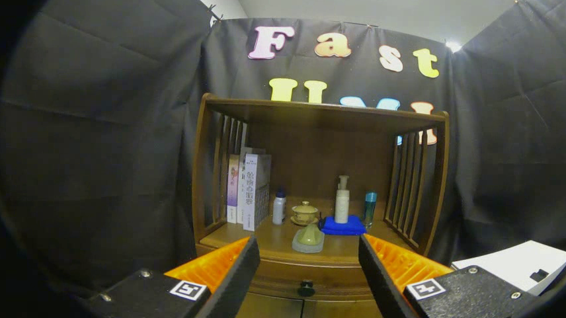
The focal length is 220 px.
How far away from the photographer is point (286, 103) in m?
0.418

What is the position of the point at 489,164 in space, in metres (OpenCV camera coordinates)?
(1.018, 0.059, 0.709)

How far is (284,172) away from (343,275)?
45.3 centimetres

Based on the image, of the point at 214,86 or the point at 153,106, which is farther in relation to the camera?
the point at 214,86

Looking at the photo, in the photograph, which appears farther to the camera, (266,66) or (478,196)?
(266,66)

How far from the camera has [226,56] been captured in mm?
1184

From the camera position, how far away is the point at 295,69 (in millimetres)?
1188

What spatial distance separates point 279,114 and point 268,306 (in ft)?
1.854

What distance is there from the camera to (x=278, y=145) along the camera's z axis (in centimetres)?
76.4

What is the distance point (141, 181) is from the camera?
84.4 centimetres

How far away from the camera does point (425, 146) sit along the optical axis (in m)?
0.472

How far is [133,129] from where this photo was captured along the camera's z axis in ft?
2.660

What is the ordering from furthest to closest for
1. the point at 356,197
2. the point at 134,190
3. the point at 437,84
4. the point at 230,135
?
the point at 437,84
the point at 134,190
the point at 356,197
the point at 230,135

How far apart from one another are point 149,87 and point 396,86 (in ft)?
4.490

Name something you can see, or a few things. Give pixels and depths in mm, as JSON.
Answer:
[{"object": "lidded yellow cup", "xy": [305, 212], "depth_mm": 632}, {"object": "small dark knob", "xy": [307, 287], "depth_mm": 400}, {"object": "small white bottle", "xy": [279, 207], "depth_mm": 633}, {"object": "teal bottle", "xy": [369, 208], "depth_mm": 624}, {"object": "pump bottle", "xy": [342, 200], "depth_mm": 649}, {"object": "countertop stand books", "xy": [249, 190], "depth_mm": 568}]

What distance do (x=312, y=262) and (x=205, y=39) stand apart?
148.9cm

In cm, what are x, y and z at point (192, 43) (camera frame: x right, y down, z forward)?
(-59.7, -81.2, 109.4)

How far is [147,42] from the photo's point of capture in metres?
0.778
